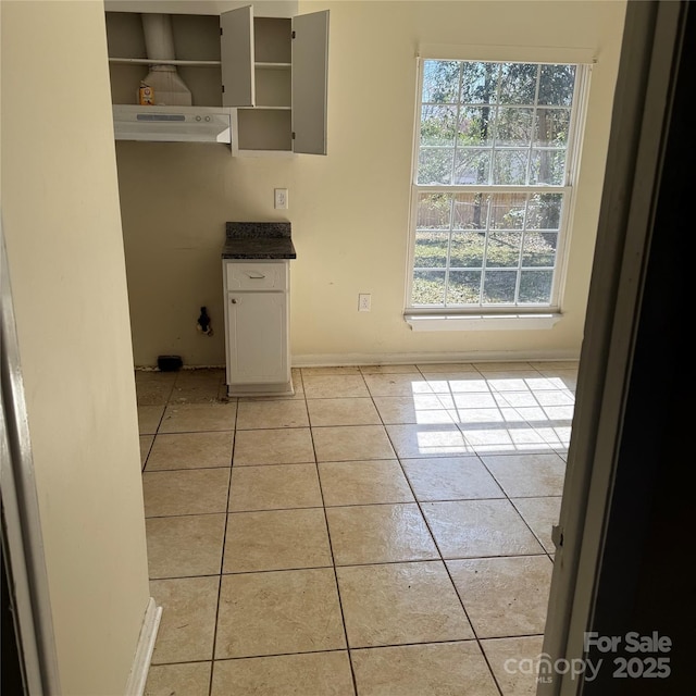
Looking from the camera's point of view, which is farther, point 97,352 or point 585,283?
point 585,283

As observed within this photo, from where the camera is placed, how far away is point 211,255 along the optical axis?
409cm

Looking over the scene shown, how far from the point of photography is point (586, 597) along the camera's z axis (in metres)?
0.94

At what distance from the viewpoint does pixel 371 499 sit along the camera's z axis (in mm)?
2760

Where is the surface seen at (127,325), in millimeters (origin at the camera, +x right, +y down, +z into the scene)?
(-599, -61, 1750)

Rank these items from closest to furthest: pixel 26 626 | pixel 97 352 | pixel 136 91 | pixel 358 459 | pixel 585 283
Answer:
pixel 26 626, pixel 97 352, pixel 358 459, pixel 136 91, pixel 585 283

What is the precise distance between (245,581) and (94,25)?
173 cm

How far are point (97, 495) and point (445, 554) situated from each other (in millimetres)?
1406

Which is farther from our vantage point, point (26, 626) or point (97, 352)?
point (97, 352)

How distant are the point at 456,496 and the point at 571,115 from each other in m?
2.69

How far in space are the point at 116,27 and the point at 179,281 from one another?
1475 millimetres

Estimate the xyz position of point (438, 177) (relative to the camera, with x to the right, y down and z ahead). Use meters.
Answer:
(0.59, -1.10, 4.17)

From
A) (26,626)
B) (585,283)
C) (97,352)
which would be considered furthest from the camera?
(585,283)

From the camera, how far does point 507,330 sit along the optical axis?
14.7 feet

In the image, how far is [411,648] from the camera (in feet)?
6.38

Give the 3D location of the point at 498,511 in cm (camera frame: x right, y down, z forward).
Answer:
(63, 68, 269)

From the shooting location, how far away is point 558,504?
109 inches

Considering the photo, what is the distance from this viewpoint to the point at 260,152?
12.3 ft

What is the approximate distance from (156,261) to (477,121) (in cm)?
222

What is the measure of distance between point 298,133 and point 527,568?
101 inches

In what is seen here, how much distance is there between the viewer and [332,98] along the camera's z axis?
12.7 ft

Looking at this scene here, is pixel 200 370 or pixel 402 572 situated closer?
pixel 402 572

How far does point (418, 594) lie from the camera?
218 centimetres
